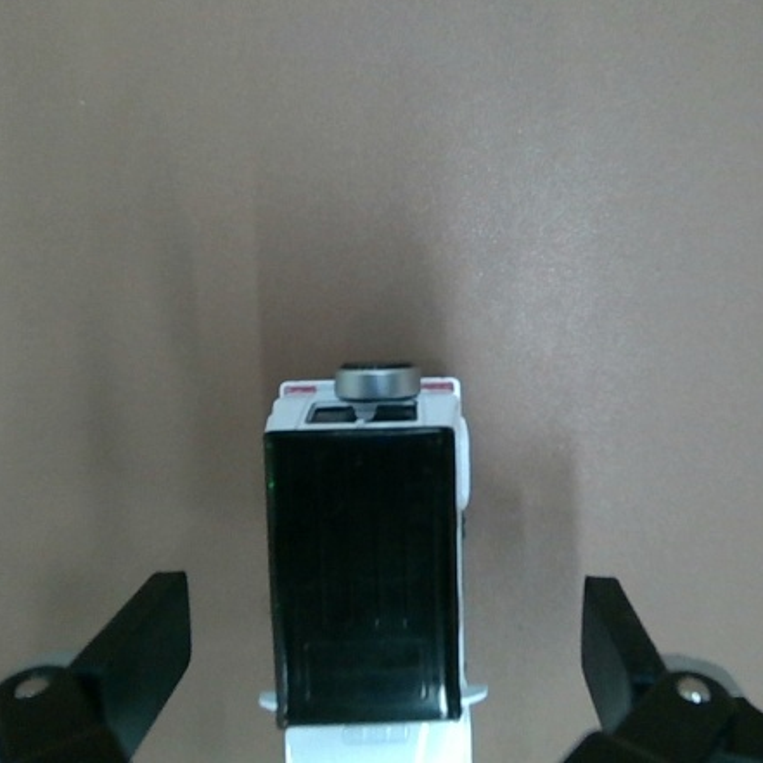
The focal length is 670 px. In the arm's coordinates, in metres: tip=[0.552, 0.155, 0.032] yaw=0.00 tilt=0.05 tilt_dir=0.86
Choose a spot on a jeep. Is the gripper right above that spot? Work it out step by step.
Jeep: at (364, 575)
Going straight down, the gripper lands at: (392, 594)
Offset right in the image ≈ -0.006 m
Offset up in the image ≈ 0.013 m
Image right, in the arm's axes = (cos(yaw), sin(yaw)) = (cos(0.00), sin(0.00)) = (1.000, 0.000)
Image up, in the arm's axes = (-sin(yaw), cos(yaw)) = (0.000, 1.000)
Move = offset right × image right + offset up × image up = -0.006 × (1.000, 0.000) + 0.013 × (0.000, 1.000) = (-0.006, 0.013) m
New position = tip + move = (0.552, 0.155) + (-0.006, 0.013) = (0.546, 0.168) m
Distance to move = √((-0.006)² + 0.013²) = 0.014 m
Lined up (within 0.02 m)? 0.014 < 0.02, so yes
